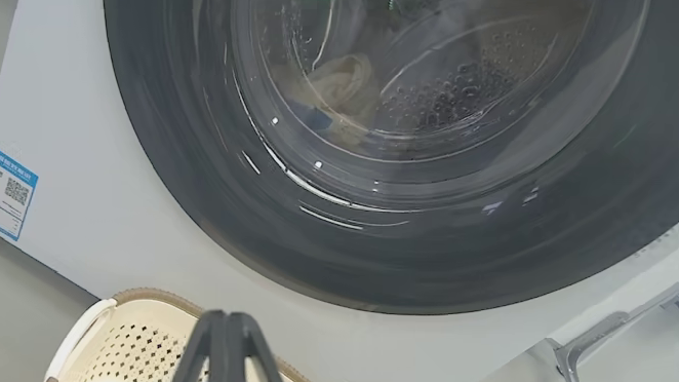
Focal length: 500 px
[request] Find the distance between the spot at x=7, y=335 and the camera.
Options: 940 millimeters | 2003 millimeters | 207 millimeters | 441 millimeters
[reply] 441 millimeters
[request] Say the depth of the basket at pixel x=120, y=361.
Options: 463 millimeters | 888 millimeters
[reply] 463 millimeters
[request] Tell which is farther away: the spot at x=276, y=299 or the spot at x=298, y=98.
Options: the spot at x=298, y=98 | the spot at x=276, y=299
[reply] the spot at x=276, y=299
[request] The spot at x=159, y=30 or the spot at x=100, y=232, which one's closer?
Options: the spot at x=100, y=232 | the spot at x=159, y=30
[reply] the spot at x=159, y=30
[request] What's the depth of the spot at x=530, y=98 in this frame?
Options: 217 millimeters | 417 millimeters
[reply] 417 millimeters
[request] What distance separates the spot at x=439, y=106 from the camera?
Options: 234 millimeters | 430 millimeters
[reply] 430 millimeters
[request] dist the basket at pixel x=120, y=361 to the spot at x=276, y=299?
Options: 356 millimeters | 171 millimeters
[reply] 171 millimeters
